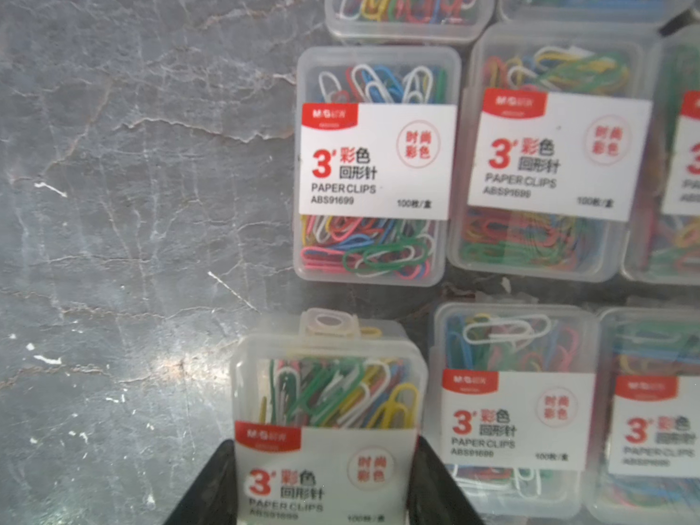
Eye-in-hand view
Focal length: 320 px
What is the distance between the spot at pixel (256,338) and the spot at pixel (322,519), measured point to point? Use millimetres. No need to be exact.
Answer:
48
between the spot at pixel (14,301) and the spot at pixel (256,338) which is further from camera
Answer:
spot at pixel (14,301)
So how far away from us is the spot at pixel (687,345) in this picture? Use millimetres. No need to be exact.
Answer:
109
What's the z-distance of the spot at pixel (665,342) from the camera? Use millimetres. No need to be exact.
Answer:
109
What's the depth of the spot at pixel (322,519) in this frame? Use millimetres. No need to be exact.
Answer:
83
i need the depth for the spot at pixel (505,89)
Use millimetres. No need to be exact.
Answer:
101
